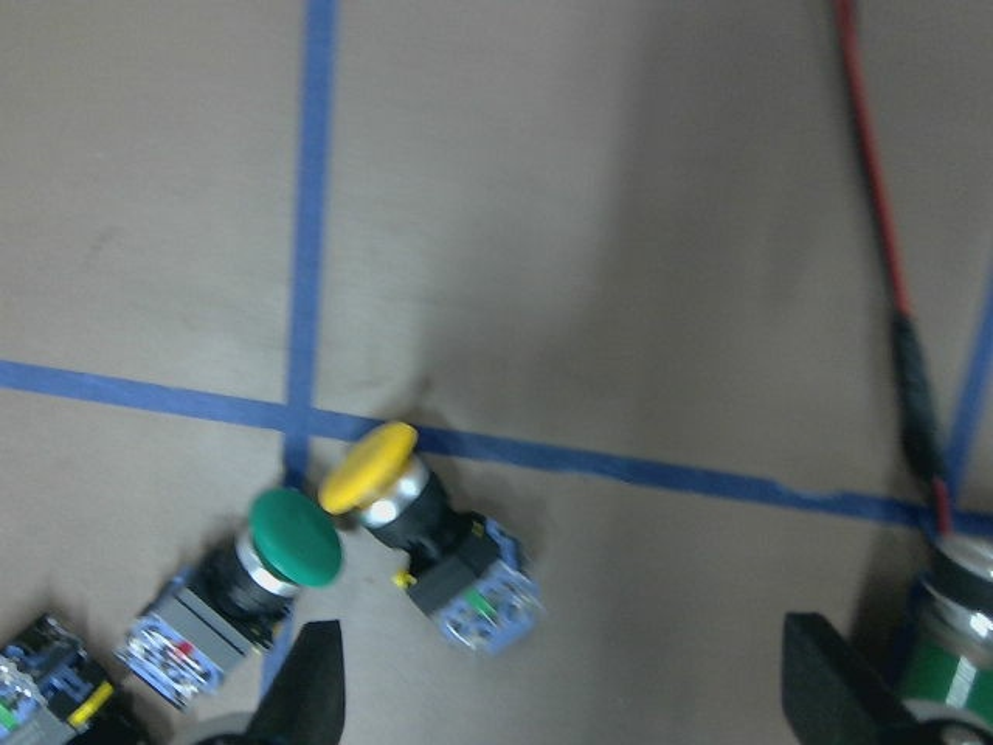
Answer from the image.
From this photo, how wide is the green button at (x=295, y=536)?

0.024 meters, roughly.

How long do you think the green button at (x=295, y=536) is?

Around 0.036 meters, longest side.

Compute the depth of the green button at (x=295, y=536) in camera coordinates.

Its depth is about 0.235 meters.

